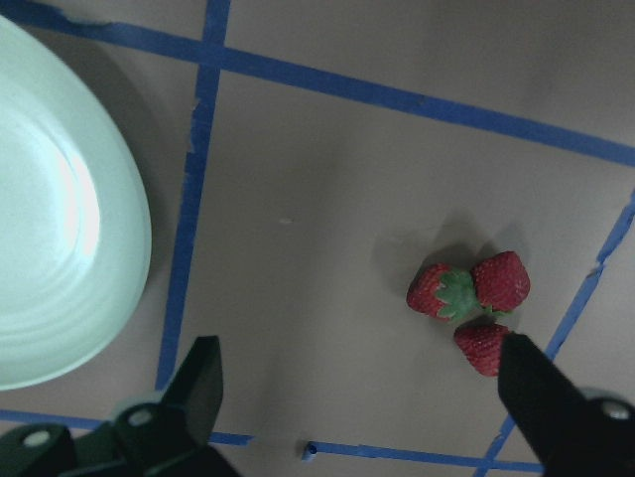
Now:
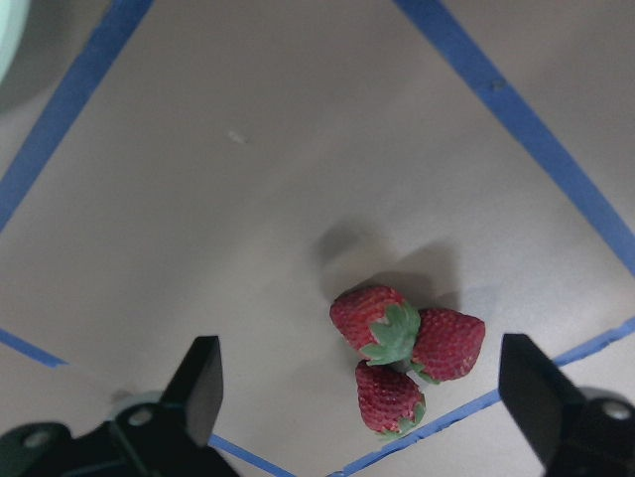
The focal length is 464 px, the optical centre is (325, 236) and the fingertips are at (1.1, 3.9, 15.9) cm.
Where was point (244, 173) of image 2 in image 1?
[302, 240]
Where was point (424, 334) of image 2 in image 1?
[478, 283]
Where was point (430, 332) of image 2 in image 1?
[482, 279]
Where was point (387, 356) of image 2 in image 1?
[458, 309]
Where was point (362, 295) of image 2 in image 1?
[420, 278]
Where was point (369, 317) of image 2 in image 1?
[431, 289]
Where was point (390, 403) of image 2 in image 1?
[489, 348]
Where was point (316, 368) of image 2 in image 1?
[425, 352]
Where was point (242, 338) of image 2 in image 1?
[361, 357]
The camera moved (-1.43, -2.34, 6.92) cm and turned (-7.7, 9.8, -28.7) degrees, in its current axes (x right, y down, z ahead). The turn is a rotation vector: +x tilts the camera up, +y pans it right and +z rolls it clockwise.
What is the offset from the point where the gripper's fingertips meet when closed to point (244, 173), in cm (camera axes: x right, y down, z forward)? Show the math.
Same point in image 1: (302, 240)
Lens distortion: small
With the camera's turn undone = (302, 240) rotated by (7.7, -9.8, 28.7) degrees = (240, 147)
Disparity in y = 147 - 173 = -26 px
Pixels from centre = 147 - 236 = -89 px
Depth = (focal length * move down - pixels from centre * move ahead) / disparity = (464 * (-2.34) - (-89) * 6.92) / (-26) = (-1085.76 - (-615.88)) / (-26) = -469.88 / (-26) = 18.1 cm
Right of the camera = (x - centre x) * depth / focal length = (244 - 325) * 18.1 / 464 = -3.2 cm
Down from the camera = (y - centre y) * depth / focal length = (173 - 236) * 18.1 / 464 = -2.5 cm
From the fingertips = (right, down, depth) - fingertips = (-3.2, -2.5, 18.1) - (1.1, 3.9, 15.9) = (-4.3, -6.4, 2.2) cm
If I closed now, would that point be between the fingertips? no
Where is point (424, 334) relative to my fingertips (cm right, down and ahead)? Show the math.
Same point in image 1: (478, 283)
Lens distortion: small
With the camera's turn undone = (478, 283) rotated by (7.7, -9.8, 28.7) degrees = (372, 268)
Disparity in y = 268 - 334 = -66 px
Pixels from centre = 268 - 236 = 32 px
Depth = (focal length * move down - pixels from centre * move ahead) / disparity = (464 * (-2.34) - 32 * 6.92) / (-66) = (-1085.76 - 221.44) / (-66) = -1307.2 / (-66) = 19.8 cm
Right of the camera = (x - centre x) * depth / focal length = (424 - 325) * 19.8 / 464 = 4.2 cm
Down from the camera = (y - centre y) * depth / focal length = (334 - 236) * 19.8 / 464 = 4.2 cm
From the fingertips = (right, down, depth) - fingertips = (4.2, 4.2, 19.8) - (1.1, 3.9, 15.9) = (3.1, 0.3, 3.9) cm
If I closed now, would that point be between the fingertips? no
